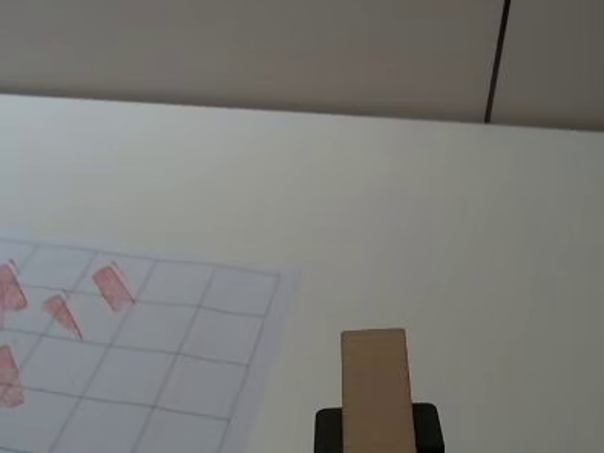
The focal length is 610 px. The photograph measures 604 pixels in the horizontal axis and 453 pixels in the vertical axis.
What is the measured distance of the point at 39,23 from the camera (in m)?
0.465

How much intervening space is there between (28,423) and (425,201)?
0.251 metres

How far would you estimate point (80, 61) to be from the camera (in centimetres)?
48.0

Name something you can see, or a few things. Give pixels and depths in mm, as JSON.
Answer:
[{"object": "stamp", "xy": [377, 427], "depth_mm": 149}]

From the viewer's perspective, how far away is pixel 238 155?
42.2 cm

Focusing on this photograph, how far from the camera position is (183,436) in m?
0.288

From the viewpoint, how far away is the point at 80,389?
310 mm

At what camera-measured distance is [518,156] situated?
400mm

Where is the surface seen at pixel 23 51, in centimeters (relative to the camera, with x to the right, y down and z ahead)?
(-20.7, -13.1, 48.3)

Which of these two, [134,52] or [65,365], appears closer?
[65,365]

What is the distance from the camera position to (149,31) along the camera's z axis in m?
0.449

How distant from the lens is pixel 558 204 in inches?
14.40

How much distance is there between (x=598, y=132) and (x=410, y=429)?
0.342 m

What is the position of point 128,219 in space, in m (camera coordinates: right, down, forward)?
(-0.106, -0.004, 0.386)

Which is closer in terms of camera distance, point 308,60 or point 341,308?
point 341,308

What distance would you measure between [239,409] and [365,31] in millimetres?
262

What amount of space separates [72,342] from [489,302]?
22.5 cm

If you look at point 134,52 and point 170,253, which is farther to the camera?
point 134,52
